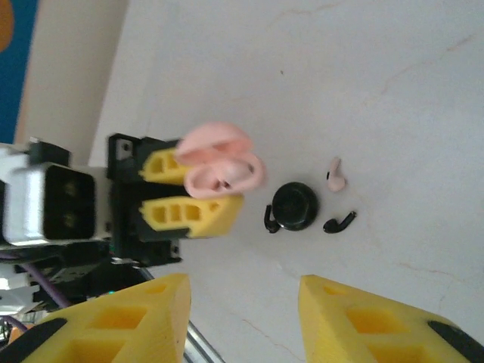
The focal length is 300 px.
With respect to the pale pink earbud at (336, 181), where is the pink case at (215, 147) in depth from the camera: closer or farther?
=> Closer.
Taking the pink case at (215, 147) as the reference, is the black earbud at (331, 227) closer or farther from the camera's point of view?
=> Farther.
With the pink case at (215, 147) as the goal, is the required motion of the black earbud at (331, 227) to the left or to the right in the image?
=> Left.
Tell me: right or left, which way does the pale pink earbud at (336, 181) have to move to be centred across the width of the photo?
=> Left.
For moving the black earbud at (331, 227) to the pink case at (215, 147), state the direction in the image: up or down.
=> Up.
